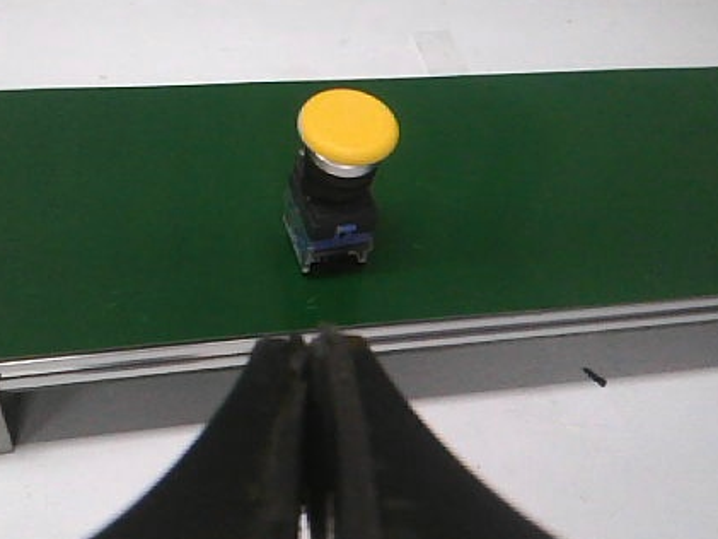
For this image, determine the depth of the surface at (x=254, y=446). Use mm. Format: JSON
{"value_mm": 87}
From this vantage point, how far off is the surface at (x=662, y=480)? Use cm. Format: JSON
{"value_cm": 40.5}
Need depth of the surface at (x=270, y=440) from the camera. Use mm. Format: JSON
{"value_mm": 89}
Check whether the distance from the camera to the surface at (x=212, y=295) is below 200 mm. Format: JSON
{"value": false}
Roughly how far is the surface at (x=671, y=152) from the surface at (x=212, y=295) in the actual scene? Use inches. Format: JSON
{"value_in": 9.8}
